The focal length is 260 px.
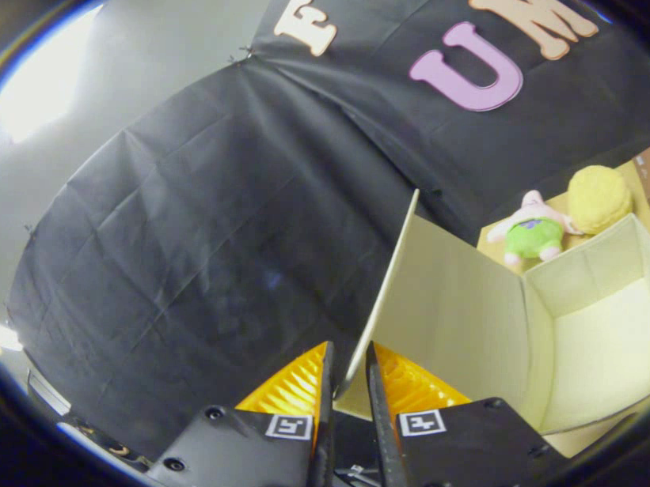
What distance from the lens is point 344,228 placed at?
0.89 metres

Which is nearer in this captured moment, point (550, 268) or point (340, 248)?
point (550, 268)

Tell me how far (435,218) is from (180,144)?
41.68 inches

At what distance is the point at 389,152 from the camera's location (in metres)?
0.96

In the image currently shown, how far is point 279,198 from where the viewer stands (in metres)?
0.85

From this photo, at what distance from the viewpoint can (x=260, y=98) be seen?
36.15 inches

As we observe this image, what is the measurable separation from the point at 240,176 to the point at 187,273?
1.330 feet

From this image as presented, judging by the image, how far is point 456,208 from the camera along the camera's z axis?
3.163ft

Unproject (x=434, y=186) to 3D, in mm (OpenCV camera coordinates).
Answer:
(434, -263, 955)

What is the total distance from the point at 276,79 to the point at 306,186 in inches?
26.10

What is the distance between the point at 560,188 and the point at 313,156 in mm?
905

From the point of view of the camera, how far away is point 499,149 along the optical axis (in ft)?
2.20

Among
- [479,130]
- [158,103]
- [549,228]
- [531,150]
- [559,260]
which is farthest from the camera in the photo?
[158,103]

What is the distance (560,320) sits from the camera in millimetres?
291

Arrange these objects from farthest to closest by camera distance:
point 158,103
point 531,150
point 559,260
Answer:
point 158,103 > point 531,150 > point 559,260

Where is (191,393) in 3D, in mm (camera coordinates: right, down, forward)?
(-442, 544, 616)

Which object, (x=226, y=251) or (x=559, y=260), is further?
(x=226, y=251)

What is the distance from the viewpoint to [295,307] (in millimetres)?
784

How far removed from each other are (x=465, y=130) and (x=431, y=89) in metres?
0.20

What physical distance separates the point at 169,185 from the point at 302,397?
901 mm

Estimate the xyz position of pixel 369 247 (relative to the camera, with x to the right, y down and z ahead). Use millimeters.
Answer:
(155, 14, 901)

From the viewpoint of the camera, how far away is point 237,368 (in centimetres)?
68.2

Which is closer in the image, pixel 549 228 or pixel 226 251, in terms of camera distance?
pixel 549 228
